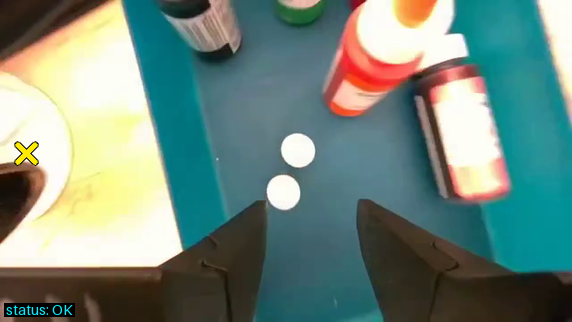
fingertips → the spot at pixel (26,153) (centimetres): 19.3
